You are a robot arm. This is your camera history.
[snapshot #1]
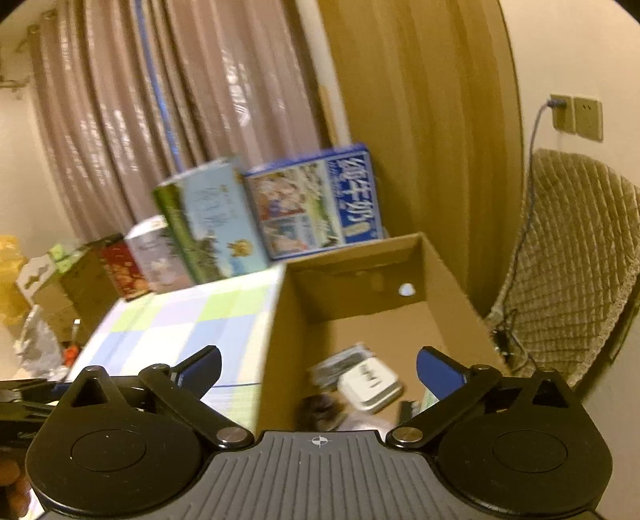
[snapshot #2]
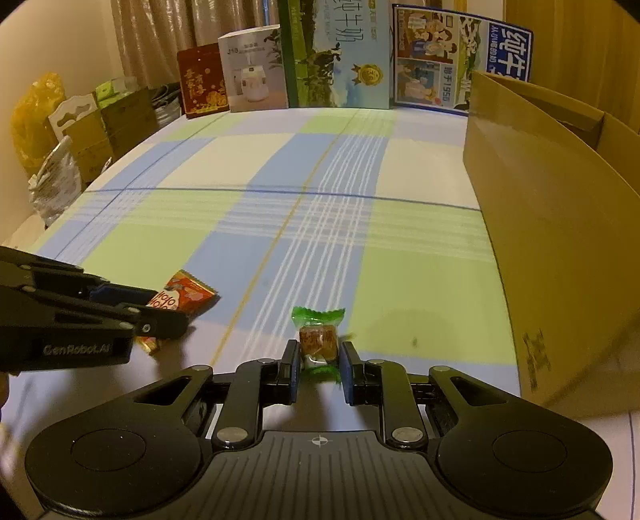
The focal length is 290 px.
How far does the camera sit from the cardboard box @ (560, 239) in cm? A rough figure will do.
12 cm

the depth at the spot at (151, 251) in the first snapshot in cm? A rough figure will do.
67 cm

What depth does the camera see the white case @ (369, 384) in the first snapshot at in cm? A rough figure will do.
35 cm

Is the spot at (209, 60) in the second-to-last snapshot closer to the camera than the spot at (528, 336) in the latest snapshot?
no

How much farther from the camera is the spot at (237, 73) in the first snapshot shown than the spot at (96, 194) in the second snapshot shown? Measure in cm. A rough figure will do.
80 cm

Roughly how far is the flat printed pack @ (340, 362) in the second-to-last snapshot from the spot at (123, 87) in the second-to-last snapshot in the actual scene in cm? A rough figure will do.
179 cm

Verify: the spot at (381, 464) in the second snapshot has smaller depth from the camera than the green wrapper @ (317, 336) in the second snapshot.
yes

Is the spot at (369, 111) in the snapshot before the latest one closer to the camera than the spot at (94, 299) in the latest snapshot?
no

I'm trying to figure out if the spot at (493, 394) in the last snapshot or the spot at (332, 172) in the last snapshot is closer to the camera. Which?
the spot at (493, 394) in the last snapshot

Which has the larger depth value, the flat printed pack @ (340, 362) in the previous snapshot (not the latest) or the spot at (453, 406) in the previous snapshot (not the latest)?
the flat printed pack @ (340, 362) in the previous snapshot (not the latest)

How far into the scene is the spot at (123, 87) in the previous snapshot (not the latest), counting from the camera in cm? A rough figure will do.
115 cm

